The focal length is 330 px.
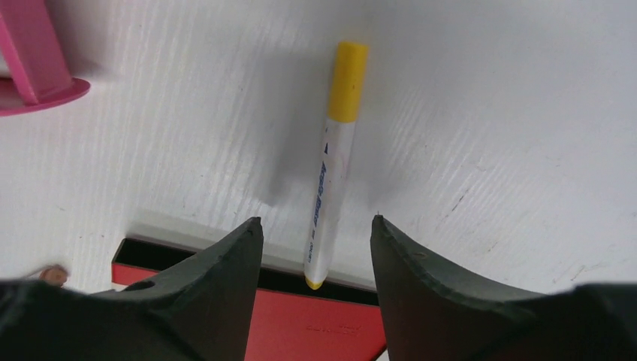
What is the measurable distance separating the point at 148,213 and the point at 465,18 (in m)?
0.171

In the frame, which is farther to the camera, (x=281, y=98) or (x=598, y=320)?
(x=281, y=98)

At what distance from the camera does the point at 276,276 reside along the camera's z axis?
0.177m

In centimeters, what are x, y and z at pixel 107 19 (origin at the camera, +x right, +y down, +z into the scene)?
(-8.4, -6.5, 12.7)

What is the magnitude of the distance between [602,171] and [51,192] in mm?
270

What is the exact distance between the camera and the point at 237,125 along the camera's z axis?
14.5 centimetres

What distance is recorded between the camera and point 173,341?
0.058 metres

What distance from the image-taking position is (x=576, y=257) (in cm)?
17.4

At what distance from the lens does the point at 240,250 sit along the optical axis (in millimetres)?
103

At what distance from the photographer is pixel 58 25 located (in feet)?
0.422

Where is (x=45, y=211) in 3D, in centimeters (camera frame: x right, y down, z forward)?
(-14.3, 1.5, 16.8)

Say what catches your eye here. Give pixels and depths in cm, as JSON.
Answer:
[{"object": "yellow-capped marker", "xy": [335, 150], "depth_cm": 14.4}]

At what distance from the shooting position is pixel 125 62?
0.441 ft

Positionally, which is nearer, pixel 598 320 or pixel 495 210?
pixel 598 320

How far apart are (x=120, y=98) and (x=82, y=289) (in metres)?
0.124

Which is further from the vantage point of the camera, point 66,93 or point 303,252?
point 303,252

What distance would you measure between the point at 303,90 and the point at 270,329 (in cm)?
13.0

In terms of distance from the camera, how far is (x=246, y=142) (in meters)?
0.149
